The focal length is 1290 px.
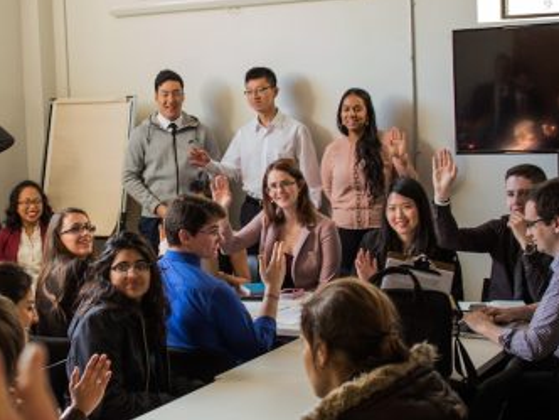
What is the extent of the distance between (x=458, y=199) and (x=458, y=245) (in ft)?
5.71

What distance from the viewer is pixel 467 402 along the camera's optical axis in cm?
465

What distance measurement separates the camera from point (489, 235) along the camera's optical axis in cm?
650

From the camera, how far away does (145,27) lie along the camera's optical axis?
30.3 ft

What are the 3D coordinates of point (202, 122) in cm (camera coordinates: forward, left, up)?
(902, 54, 61)

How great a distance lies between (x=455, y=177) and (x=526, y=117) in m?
0.91

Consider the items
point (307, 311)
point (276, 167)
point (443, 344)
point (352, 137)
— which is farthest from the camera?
point (352, 137)

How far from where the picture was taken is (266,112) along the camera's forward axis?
8.46 m

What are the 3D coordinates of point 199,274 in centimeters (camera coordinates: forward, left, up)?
(476, 30, -24)

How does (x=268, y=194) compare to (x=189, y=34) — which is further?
(x=189, y=34)

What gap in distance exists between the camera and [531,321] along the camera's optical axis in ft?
16.0

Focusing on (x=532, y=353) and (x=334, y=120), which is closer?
(x=532, y=353)

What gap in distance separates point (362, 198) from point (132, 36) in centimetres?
235

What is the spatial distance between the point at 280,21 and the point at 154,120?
1.08 metres

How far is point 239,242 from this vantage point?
705cm

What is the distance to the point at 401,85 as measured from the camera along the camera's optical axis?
8.32 meters

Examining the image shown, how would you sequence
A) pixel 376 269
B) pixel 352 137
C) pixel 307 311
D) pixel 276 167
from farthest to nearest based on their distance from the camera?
pixel 352 137
pixel 276 167
pixel 376 269
pixel 307 311

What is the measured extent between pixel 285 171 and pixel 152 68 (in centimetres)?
279

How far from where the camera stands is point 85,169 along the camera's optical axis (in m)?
9.24

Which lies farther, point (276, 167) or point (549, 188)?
point (276, 167)

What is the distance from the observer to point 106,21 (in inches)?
371

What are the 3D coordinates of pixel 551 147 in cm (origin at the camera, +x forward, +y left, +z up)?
(729, -148, 34)

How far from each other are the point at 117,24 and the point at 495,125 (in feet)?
10.4
